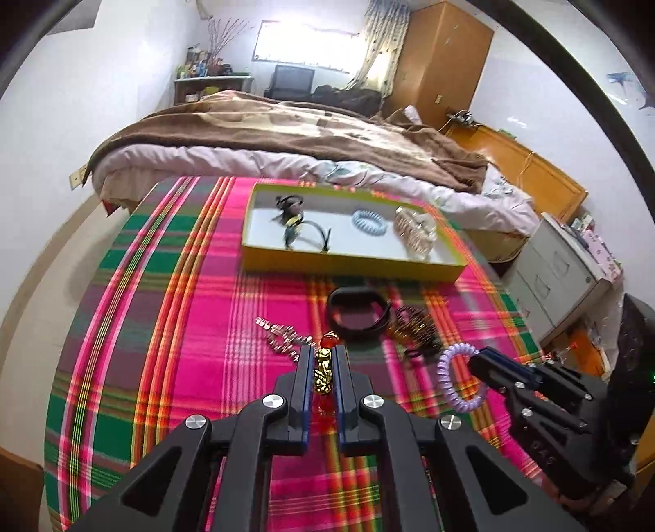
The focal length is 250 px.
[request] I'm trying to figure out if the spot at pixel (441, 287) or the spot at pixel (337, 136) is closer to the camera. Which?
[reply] The spot at pixel (441, 287)
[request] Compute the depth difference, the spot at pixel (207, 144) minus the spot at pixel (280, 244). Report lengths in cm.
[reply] About 31.6 cm
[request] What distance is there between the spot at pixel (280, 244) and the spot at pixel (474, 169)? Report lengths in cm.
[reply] About 133.8 cm
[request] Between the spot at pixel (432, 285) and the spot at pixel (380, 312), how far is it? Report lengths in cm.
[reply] About 10.1 cm
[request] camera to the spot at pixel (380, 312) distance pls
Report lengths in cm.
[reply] About 25.8 cm
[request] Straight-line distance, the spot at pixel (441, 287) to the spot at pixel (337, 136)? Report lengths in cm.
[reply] About 89.6 cm
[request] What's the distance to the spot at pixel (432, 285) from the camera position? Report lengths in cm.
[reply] About 30.8 cm
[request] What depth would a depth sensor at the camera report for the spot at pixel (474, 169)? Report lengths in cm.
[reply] About 110.5 cm
